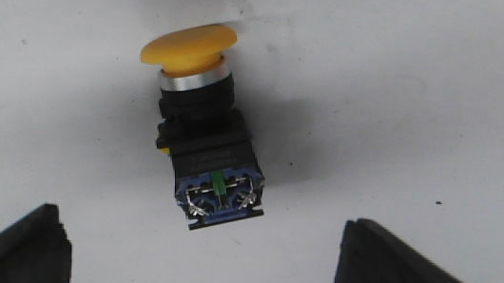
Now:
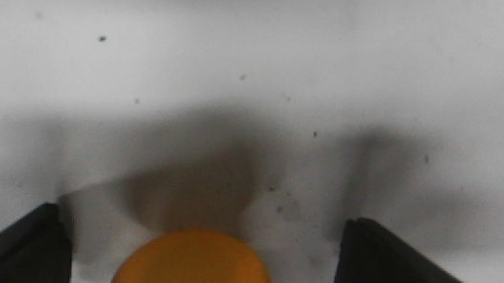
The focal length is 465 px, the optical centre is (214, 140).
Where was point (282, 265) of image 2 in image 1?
[250, 54]
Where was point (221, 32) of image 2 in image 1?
out of view
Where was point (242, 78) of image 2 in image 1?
out of view
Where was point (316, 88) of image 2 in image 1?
out of view
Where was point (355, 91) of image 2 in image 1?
out of view
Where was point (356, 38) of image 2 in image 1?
out of view
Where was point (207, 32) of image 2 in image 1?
out of view
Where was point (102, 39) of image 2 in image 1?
out of view
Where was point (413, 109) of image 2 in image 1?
out of view
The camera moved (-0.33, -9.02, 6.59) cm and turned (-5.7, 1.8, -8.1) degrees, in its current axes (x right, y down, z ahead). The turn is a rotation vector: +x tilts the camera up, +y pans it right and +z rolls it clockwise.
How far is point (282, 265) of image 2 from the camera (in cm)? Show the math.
In image 1: (250, 54)
Lens distortion: small
Corrected for the turn = (250, 54) rotated by (5.7, -1.8, 8.1) degrees = (251, 11)
Disparity in y = 11 - 265 = -254 px
Pixels from centre = 11 - 140 = -129 px
Depth = (focal length * move down - pixels from centre * move ahead) / disparity = (465 * (-9.02) - (-129) * 6.59) / (-254) = (-4194.3 - (-850.11)) / (-254) = -3344.19 / (-254) = 13.2 cm
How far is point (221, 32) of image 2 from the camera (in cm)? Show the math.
In image 1: out of view, so can't triangulate
Depth ≈ 10.6 cm
